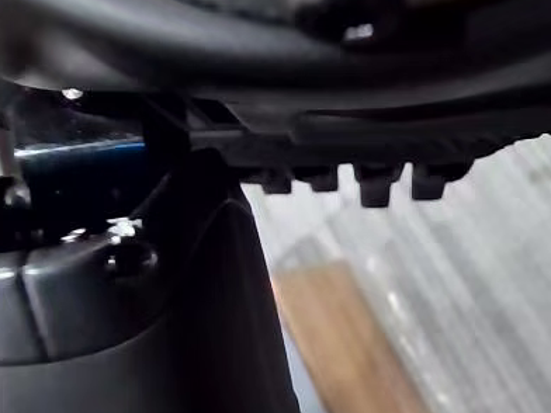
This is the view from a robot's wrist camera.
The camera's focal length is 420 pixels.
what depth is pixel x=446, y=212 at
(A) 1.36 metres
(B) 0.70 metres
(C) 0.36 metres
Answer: B
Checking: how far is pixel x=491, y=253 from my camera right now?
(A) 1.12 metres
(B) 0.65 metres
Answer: B
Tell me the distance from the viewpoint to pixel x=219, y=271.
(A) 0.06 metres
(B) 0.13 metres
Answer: A
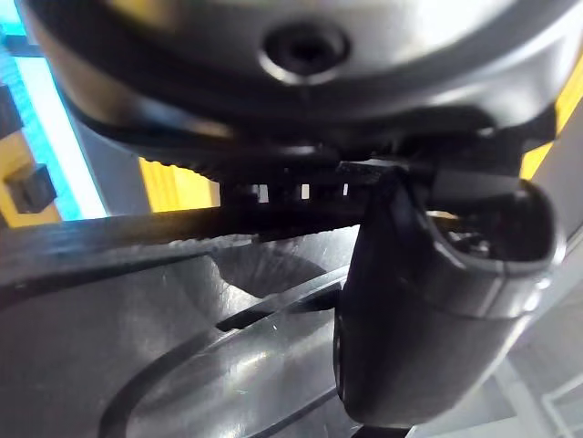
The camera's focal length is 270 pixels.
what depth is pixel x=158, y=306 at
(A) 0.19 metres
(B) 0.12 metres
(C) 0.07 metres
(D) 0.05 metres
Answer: C
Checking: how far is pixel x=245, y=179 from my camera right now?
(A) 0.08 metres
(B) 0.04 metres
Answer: A
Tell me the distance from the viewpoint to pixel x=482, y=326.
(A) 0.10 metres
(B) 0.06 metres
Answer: B
